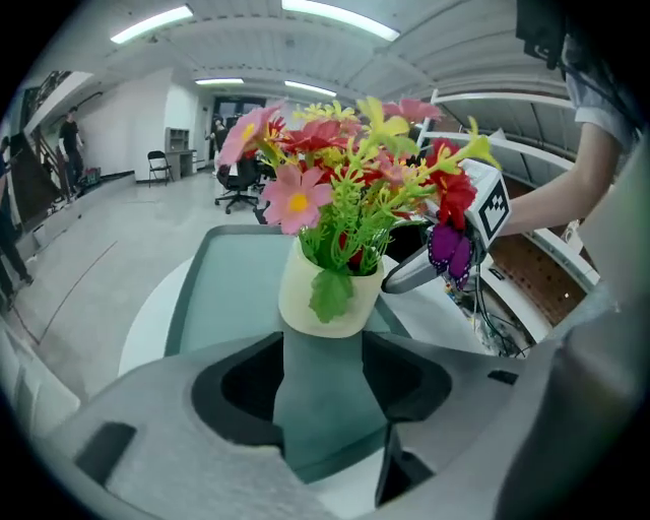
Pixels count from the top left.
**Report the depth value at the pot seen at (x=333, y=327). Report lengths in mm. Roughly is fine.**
140 millimetres

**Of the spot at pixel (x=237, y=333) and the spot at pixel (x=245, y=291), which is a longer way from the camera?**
the spot at pixel (x=245, y=291)

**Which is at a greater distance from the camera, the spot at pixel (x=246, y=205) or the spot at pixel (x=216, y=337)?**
the spot at pixel (x=246, y=205)

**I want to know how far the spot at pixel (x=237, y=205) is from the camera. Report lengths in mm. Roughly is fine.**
2006 millimetres

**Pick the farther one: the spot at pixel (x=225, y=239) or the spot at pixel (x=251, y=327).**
the spot at pixel (x=225, y=239)

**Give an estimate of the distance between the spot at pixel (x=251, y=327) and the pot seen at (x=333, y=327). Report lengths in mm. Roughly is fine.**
84 millimetres

